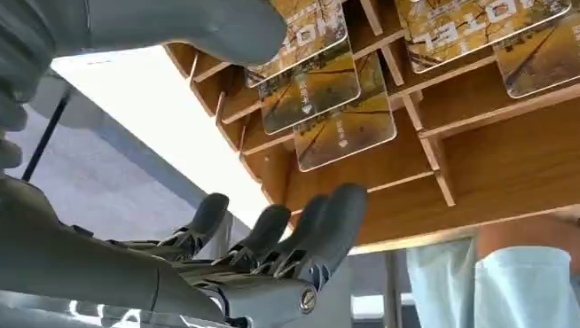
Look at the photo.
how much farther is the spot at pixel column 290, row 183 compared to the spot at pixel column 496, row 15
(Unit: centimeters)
About 12.3 cm.
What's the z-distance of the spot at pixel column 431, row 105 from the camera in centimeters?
About 20.2 cm.
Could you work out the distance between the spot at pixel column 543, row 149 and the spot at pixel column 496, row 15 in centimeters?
About 10.8 cm.
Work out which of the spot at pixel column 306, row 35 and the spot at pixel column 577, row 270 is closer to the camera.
The spot at pixel column 306, row 35.
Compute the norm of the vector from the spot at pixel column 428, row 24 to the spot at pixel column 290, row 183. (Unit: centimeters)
About 14.2 cm.
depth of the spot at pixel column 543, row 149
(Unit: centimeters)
About 21.9 cm.
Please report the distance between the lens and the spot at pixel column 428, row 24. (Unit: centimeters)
About 16.0 cm.
